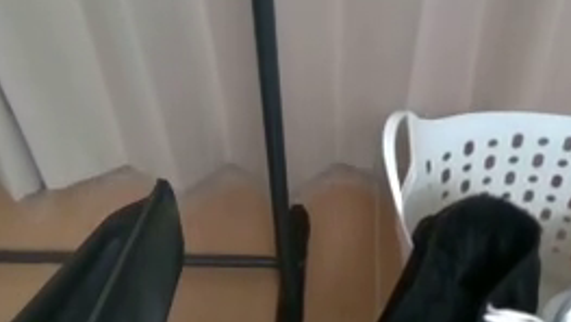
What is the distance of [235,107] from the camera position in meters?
1.185

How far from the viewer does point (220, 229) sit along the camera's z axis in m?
1.227

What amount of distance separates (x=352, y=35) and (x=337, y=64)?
54 mm

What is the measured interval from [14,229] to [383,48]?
2.236 ft

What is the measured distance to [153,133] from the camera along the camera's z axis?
117.6 centimetres

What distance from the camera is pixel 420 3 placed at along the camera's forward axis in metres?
0.981

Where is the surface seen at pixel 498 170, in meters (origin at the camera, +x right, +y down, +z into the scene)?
(0.296, 0.013, 0.959)

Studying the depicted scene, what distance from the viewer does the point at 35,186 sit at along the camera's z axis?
1.254 metres

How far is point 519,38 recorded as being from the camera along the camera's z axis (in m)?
1.021

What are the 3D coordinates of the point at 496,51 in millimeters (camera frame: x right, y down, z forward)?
(319, -165, 1060)

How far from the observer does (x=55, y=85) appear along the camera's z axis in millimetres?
1142

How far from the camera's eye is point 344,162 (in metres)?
1.287

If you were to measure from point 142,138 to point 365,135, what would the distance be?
367mm

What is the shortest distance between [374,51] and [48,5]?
1.507 feet

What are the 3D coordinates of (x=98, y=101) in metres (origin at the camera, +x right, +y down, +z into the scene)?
(-0.288, -0.090, 1.190)

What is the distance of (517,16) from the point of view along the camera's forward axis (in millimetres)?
1003

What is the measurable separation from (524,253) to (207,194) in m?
0.730
